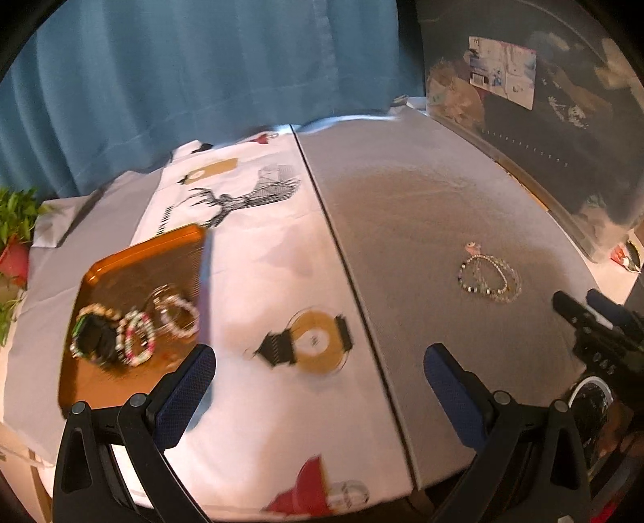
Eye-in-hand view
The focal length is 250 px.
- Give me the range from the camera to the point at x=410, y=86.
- Its depth is about 52.6 centimeters.
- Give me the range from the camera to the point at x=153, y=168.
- Its depth is about 49.6 centimeters.
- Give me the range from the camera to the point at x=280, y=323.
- Its depth is about 21.5 centimeters.
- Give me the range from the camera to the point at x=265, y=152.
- Its depth is about 45.7 centimeters.
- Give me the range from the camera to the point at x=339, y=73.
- Its depth is about 44.6 centimeters.
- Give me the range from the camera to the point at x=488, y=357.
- Its depth is about 16.9 centimeters.
